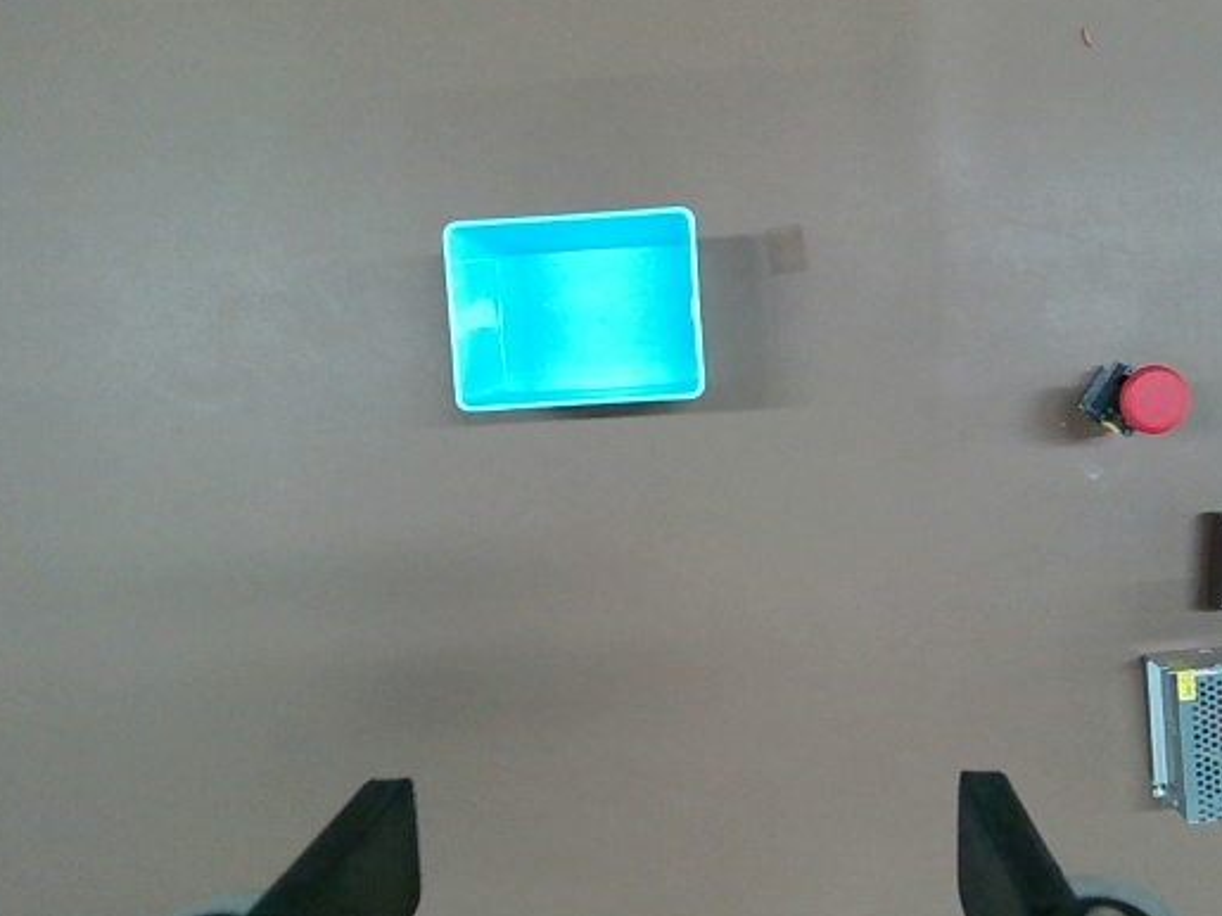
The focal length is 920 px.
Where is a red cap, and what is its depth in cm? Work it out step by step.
Location: (1156, 392)
Edges: (1121, 399), (1189, 399)
Apparent span = 1189 - 1121 = 68 px
Actual span ~ 3.9 cm
Depth = focal length * actual span / apparent span = 920 * 3.9 / 68 = 52.8 cm
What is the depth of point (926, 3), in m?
0.573
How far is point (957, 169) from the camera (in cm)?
58.0
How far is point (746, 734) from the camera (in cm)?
60.8
